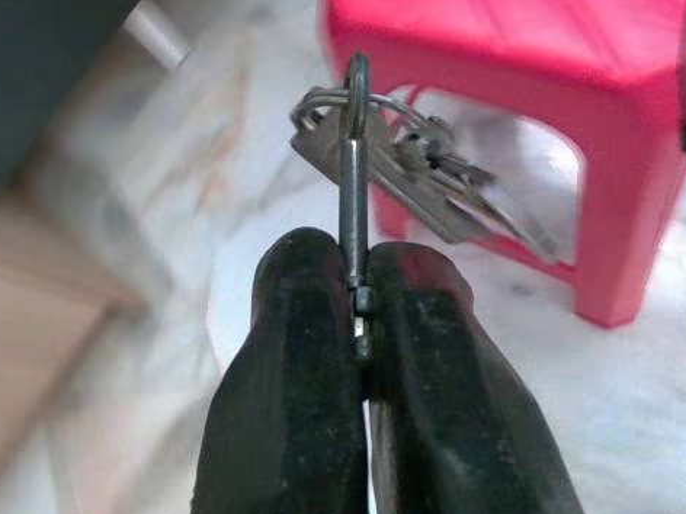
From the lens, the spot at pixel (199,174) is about 94 cm away.
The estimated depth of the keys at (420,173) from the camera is 12 cm.
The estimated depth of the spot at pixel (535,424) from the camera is 7 cm.
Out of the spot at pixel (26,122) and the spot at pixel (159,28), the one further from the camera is the spot at pixel (159,28).
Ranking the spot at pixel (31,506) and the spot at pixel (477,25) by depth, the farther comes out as the spot at pixel (31,506).
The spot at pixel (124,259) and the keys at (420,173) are 90 cm apart.
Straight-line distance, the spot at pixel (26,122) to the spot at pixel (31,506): 57 cm.
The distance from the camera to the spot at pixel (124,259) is 94 cm.
